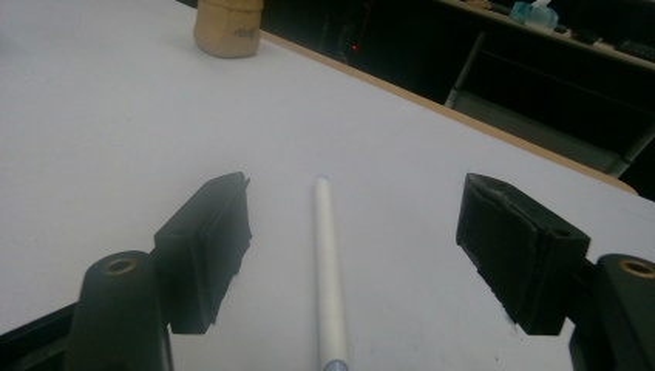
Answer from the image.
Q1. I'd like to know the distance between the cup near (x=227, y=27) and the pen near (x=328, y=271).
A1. 35.5 centimetres

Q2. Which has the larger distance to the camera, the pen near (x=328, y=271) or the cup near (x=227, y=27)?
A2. the cup

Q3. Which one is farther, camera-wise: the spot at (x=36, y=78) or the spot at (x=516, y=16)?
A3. the spot at (x=516, y=16)

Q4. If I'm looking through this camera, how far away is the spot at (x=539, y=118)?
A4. 150.3 centimetres

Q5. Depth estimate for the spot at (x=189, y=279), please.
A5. 6.7 centimetres

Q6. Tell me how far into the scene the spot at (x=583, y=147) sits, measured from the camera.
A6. 145.7 centimetres

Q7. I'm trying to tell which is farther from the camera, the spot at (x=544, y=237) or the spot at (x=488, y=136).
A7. the spot at (x=488, y=136)

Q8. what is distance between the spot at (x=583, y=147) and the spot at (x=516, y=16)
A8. 72.4 centimetres

